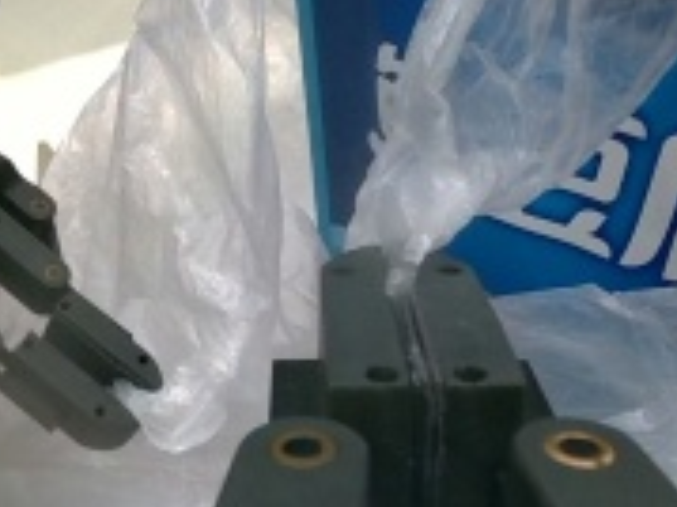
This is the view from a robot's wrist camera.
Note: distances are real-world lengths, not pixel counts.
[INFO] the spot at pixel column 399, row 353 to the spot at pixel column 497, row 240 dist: 0.139m
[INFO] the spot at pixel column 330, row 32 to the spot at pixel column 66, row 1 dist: 0.427m
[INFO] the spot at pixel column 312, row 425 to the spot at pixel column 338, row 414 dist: 0.008m
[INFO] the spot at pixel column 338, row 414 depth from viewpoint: 0.079m
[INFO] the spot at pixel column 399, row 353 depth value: 0.084m
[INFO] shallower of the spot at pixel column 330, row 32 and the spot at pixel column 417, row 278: the spot at pixel column 417, row 278
